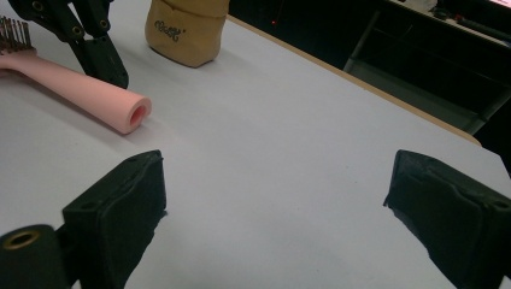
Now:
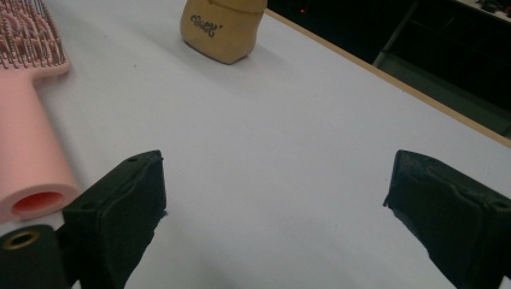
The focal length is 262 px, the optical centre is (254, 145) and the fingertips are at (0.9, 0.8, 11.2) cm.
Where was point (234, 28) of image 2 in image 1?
[197, 32]
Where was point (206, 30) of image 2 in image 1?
[170, 35]
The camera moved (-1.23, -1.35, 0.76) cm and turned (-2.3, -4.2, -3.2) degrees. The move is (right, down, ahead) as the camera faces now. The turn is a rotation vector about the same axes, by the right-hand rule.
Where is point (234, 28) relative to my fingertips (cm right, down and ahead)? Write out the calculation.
In image 1: (197, 32)
Lens distortion: small
Without the rotation = (197, 32) rotated by (2.3, 4.2, 3.2) degrees = (223, 18)
Shift in x = 223 - 234 = -11 px
Pixels from centre = 223 - 254 = -31 px
Depth = (focal length * move right - pixels from centre * move ahead) / shift = (262 * (-1.23) - (-31) * 0.76) / (-11) = (-322.26 - (-23.56)) / (-11) = -298.7 / (-11) = 27.2 cm
Right of the camera = (x - centre x) * depth / focal length = (234 - 254) * 27.2 / 262 = -2.1 cm
Down from the camera = (y - centre y) * depth / focal length = (28 - 145) * 27.2 / 262 = -12.1 cm
From the fingertips = (right, down, depth) - fingertips = (-2.1, -12.1, 27.2) - (0.9, 0.8, 11.2) = (-3.0, -12.9, 16.0) cm
Between the fingers? no
